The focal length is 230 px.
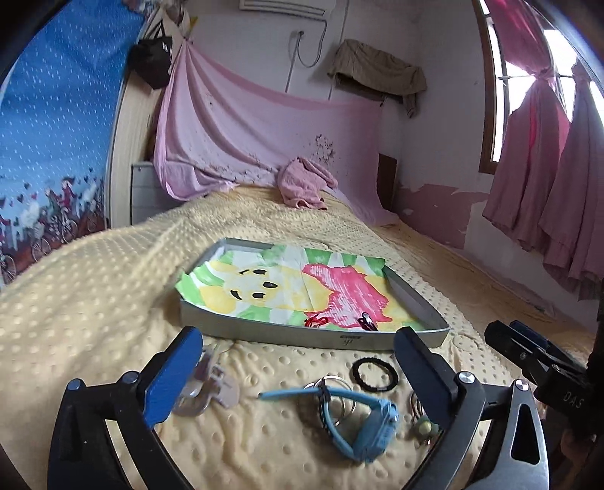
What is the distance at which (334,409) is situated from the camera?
16.7cm

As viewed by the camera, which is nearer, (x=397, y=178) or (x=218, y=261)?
(x=218, y=261)

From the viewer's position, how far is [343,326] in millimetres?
286

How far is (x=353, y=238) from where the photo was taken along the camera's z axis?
2.399 feet

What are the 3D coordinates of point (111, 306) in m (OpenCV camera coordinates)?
(-0.208, 0.048, 0.194)

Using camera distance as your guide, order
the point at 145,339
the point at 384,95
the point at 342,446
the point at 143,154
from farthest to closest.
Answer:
the point at 384,95
the point at 143,154
the point at 145,339
the point at 342,446

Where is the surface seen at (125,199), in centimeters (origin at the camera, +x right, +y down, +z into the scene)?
(-103.1, -37.5, 106.5)

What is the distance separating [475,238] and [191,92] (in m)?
1.993

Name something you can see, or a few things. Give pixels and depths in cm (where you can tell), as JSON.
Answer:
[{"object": "yellow dotted bedspread", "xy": [94, 302]}, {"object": "blue watch", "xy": [362, 422]}, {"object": "black hair ring", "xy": [374, 374]}, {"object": "clear hair clip", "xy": [211, 385]}, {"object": "black beaded bracelet", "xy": [367, 323]}, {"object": "grey tray", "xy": [287, 336], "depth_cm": 22.3}]

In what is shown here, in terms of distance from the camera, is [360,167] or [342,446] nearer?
[342,446]

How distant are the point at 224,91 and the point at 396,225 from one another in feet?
5.056

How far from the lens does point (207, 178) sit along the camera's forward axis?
3.798 ft

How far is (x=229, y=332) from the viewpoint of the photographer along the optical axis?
218 mm

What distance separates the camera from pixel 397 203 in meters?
1.756

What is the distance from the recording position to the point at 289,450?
12.7cm

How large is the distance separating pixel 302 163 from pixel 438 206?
0.925 metres

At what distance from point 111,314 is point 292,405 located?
205 mm

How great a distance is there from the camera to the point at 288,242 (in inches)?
22.97
